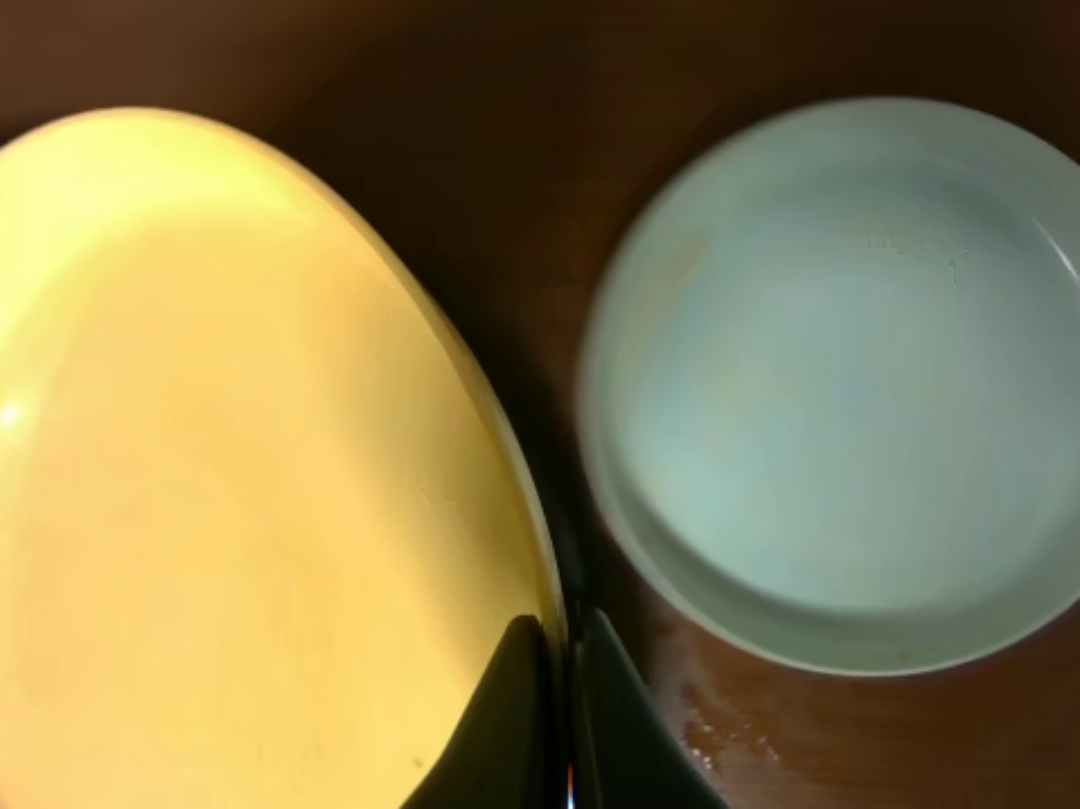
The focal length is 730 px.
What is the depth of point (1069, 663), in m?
0.255
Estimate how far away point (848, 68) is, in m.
0.244
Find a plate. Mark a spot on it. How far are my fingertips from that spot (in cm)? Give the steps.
Where the fingertips would meet: pixel (537, 671), depth ≈ 9.5 cm
Plate: pixel (878, 404), depth ≈ 24.5 cm
Ahead = object depth − fingertip depth = 24.5 − 9.5 = 15.0 cm
Right of the fingertips ≈ 11.4 cm
Down from the fingertips ≈ -3.4 cm
Total distance = √(ahead² + right² + down²) = √(15.0² + 11.4² + (-3.4)²) = 19.1 cm
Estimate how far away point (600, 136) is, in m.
0.250
